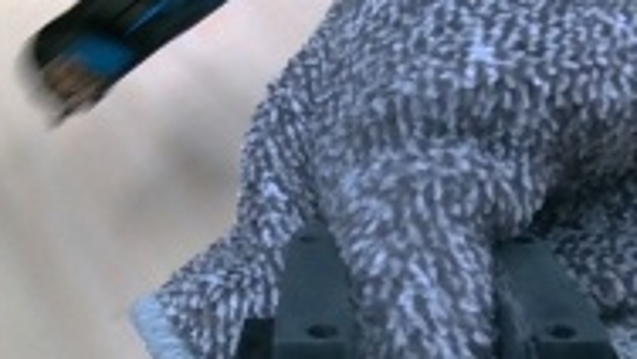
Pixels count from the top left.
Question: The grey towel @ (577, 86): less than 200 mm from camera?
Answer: Yes

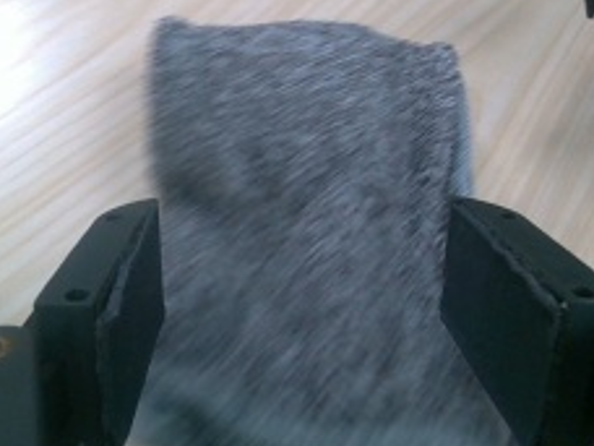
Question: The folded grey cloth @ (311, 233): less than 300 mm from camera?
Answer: Yes

